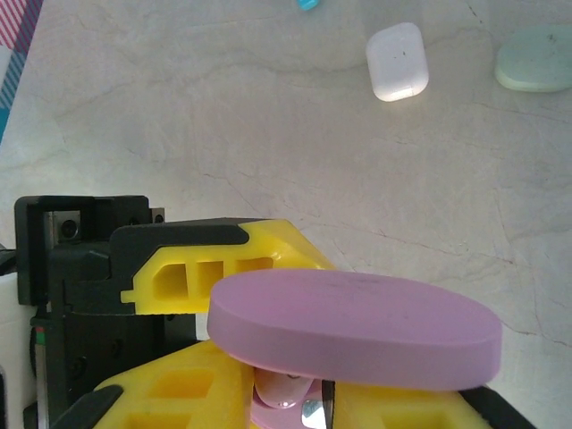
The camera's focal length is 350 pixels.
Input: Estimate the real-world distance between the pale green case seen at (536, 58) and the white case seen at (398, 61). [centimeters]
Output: About 9 centimetres
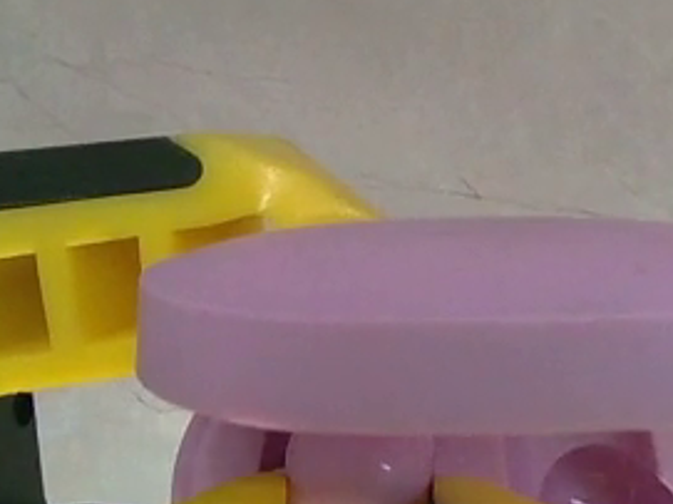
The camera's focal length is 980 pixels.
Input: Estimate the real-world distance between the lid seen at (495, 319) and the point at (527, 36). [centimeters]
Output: About 24 centimetres
